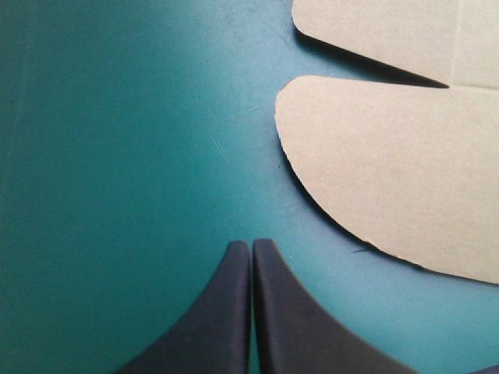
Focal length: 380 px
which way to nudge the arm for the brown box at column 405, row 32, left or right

Right.

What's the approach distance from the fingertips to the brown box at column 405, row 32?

About 135 millimeters.

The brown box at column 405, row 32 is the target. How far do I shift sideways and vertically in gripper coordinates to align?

91 millimeters right and 66 millimeters up.

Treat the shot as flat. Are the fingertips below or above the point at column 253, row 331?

Above.

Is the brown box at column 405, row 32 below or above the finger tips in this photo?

Above.

